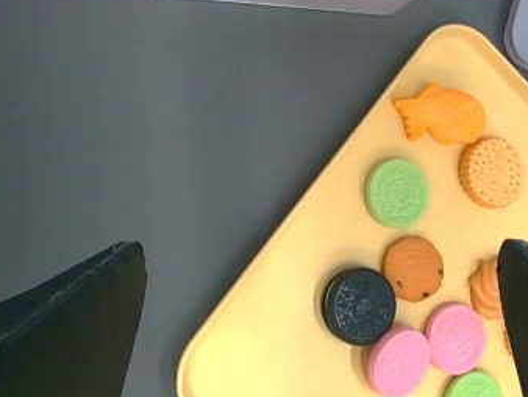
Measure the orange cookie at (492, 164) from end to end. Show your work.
Physical size: about 4.8 cm
Opposite edges: (492, 136), (492, 207)
Apparent size = 207 - 136 = 71 px
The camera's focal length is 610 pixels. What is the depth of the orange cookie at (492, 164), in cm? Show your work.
Depth = focal length * physical size / apparent size = 610 * 4.8 / 71 = 41.2 cm
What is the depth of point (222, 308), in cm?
34.3
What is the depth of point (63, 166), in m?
0.32
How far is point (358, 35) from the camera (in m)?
0.40
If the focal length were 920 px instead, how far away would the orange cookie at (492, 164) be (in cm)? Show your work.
Depth = focal length * physical size / apparent size = 920 * 4.8 / 71 = 62.2 cm
